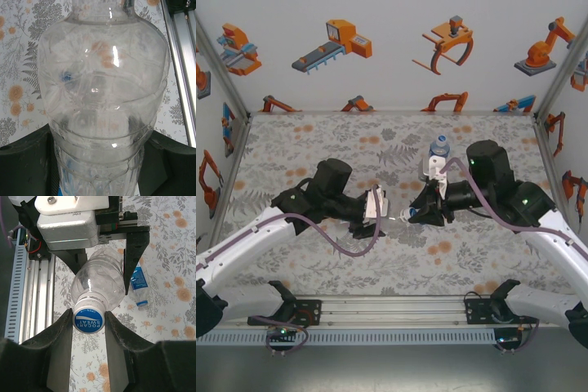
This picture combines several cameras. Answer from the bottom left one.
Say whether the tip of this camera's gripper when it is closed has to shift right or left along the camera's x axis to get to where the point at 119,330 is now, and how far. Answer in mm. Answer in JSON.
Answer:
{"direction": "right", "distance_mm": 21}

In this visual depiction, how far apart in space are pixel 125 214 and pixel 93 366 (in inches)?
14.37

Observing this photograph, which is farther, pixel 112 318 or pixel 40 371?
pixel 112 318

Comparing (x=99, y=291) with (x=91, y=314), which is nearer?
(x=91, y=314)

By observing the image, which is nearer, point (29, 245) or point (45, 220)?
point (45, 220)

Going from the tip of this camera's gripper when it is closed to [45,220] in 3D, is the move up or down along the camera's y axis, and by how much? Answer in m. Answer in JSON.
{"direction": "up", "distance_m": 0.070}

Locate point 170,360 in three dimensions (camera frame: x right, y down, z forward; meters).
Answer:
(0.015, 0.013, 0.033)

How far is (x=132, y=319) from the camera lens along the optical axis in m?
0.450

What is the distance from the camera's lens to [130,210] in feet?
1.890

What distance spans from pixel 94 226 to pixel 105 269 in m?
0.082

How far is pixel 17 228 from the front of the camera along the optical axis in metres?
0.539

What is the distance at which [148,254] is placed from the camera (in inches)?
20.38

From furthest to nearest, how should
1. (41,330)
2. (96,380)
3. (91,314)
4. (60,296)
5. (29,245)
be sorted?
(29,245)
(60,296)
(41,330)
(96,380)
(91,314)

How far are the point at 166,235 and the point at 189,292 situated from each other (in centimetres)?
20.7

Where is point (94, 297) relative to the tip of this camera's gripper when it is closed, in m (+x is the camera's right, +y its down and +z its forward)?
(0.005, -0.015, 0.001)

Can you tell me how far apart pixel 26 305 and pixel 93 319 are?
37.9 cm

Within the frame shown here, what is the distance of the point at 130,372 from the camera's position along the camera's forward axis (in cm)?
5.6

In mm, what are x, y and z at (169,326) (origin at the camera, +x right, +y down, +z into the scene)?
(196, 88, 446)

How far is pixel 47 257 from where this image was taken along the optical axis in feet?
1.635

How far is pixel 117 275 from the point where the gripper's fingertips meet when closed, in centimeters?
6.6

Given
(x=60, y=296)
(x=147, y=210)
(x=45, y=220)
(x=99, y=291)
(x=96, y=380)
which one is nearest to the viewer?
(x=45, y=220)

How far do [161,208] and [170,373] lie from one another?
67.1 centimetres

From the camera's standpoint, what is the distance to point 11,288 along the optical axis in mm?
473

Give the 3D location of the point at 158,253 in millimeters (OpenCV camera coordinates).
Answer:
(192, -129, 519)

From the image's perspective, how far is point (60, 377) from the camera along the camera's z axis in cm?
7.0

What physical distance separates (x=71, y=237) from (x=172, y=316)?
42.1 centimetres

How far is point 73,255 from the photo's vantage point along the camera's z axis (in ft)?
0.650
